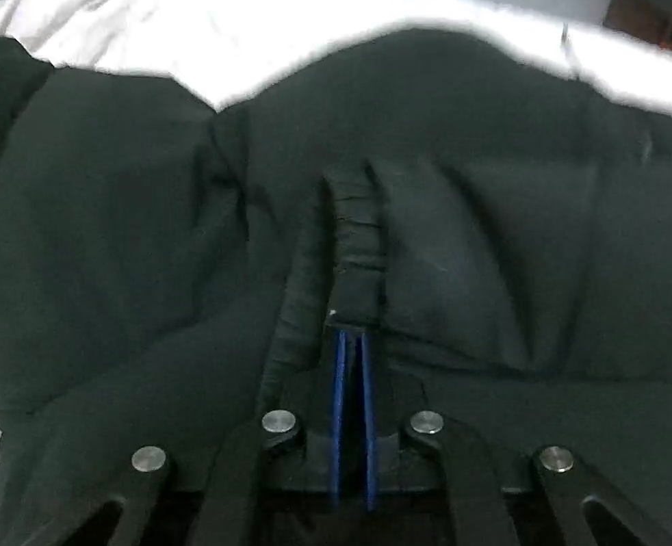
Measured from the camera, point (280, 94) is 20 centimetres away.
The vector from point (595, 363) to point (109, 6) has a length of 58 centimetres.
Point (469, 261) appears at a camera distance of 14 centimetres.
